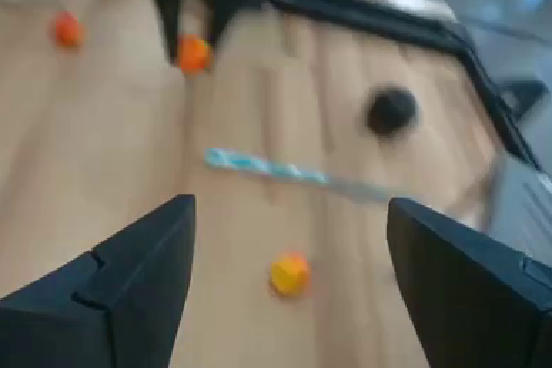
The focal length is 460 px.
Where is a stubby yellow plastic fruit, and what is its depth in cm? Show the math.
Location: (291, 266)
Edges: (289, 253), (289, 295)
Size in pixels = 295 - 253 = 42 px
Actual size ≈ 3.1 cm
Distance = focal length · actual size / size in pixels = 460 · 3.1 / 42 = 34.0 cm
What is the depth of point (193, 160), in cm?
42.3
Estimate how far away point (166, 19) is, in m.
0.380
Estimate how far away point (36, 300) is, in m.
0.059
